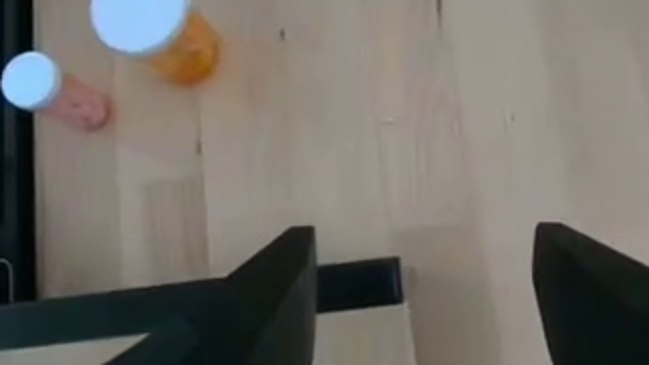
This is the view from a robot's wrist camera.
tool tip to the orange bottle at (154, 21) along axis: 200 millimetres
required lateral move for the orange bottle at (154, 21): left
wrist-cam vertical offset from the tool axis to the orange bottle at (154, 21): up by 4 millimetres
